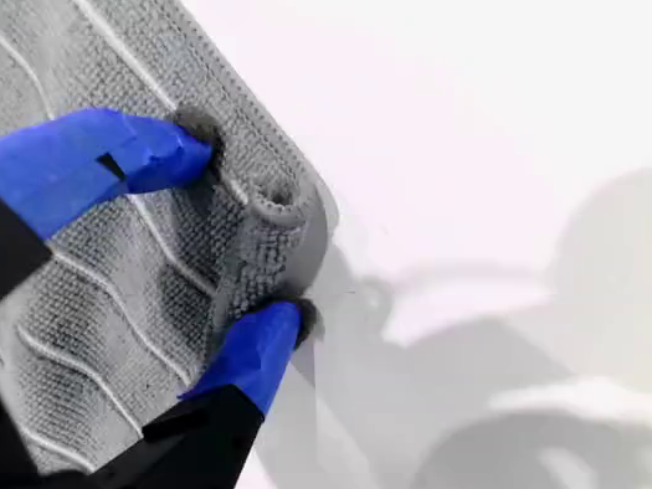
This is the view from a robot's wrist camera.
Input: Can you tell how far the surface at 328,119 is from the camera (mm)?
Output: Maybe 139 mm.
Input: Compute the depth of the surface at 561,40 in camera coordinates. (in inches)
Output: That's 4.7 in.
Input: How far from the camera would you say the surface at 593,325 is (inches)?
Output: 5.2 in.
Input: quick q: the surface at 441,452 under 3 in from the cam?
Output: No.
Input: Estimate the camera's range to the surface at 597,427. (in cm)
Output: Close to 13.9 cm.
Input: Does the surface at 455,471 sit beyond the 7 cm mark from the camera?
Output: Yes.
